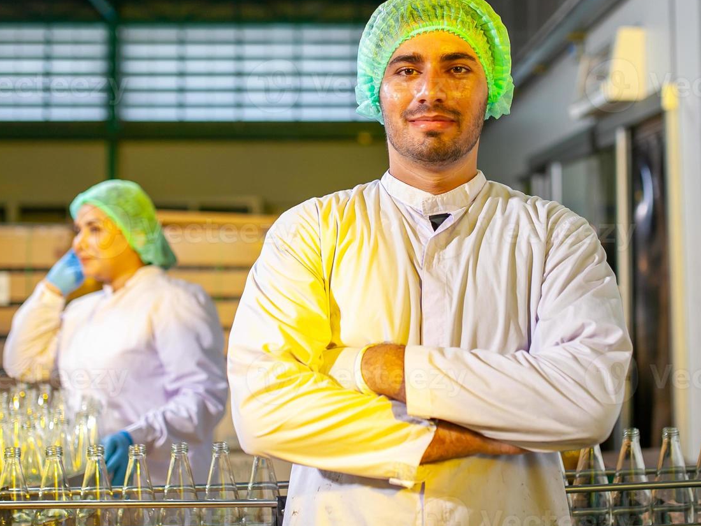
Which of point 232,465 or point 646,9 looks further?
point 646,9

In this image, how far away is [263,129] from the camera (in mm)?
7097

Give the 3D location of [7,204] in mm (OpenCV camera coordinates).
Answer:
(-3108, -525, 6686)

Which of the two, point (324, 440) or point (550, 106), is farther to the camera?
point (550, 106)

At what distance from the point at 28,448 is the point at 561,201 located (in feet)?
13.9

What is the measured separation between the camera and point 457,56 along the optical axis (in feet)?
4.46

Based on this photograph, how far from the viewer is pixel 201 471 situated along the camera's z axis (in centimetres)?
256

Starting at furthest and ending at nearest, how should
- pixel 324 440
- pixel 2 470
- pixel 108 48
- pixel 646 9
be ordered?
pixel 108 48 → pixel 646 9 → pixel 2 470 → pixel 324 440

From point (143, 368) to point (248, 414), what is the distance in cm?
151

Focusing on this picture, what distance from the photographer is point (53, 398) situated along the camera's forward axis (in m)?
2.42

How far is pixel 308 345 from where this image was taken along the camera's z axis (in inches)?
48.9

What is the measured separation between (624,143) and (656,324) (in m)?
0.96

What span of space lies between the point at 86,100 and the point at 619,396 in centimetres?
677

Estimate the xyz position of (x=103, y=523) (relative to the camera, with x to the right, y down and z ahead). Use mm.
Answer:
(-490, 516, 1482)

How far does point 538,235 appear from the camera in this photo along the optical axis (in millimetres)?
1324

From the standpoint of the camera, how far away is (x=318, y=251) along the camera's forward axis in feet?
4.36

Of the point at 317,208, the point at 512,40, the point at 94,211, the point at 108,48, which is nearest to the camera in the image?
the point at 317,208

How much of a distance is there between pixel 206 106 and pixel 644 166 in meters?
4.49

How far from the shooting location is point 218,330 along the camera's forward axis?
2642 mm

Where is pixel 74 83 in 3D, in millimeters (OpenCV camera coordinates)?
(-2597, -1693, 6965)

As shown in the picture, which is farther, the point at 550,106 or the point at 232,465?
the point at 550,106

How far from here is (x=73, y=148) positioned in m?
6.94

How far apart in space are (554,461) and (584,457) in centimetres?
43
